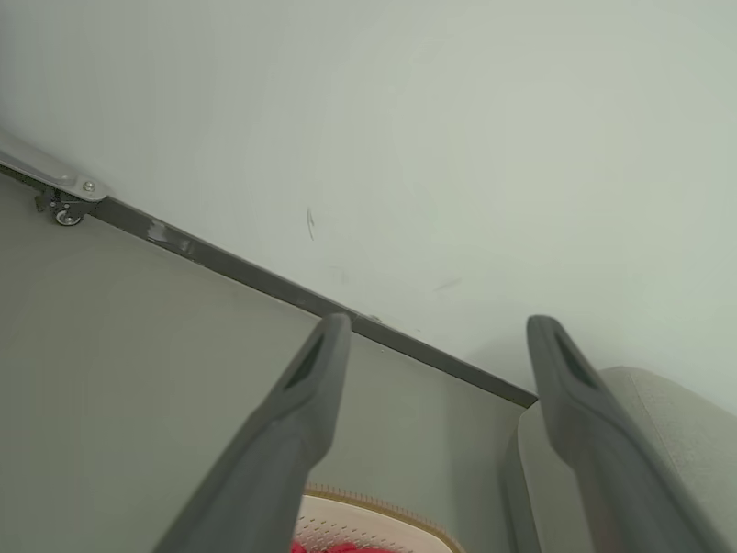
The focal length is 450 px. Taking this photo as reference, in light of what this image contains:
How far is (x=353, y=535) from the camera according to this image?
0.51m

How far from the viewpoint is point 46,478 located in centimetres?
51.1

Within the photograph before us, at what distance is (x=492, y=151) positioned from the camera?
0.68 metres

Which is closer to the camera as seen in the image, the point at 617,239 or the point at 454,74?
the point at 454,74

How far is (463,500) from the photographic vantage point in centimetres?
74.6

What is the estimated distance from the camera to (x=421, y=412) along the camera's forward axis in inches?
33.21

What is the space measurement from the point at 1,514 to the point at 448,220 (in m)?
0.67

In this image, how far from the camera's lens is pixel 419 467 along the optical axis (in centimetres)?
75.2

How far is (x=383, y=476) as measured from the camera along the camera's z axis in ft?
2.32

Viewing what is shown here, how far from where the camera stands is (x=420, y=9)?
59.5cm

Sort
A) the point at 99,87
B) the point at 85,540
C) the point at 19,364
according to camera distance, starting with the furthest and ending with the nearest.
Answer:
the point at 99,87
the point at 19,364
the point at 85,540

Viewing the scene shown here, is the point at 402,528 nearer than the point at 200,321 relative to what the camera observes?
Yes

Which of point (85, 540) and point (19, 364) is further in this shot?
point (19, 364)

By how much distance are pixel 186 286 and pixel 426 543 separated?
555 millimetres

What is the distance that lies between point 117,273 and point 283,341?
26.9 centimetres

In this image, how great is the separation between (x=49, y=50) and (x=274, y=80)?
0.30 metres

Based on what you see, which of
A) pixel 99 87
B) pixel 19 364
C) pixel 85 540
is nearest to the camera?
pixel 85 540

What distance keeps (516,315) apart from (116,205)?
0.73m

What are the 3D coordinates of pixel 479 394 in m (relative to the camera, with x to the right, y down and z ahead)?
(0.250, 0.269, 0.972)

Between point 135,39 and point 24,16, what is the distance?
0.14 meters

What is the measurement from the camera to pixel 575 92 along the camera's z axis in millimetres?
619

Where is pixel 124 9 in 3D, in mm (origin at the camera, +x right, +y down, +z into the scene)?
(-315, -347, 636)

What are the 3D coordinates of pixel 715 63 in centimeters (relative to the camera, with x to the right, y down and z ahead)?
(48.9, -30.7, 55.9)
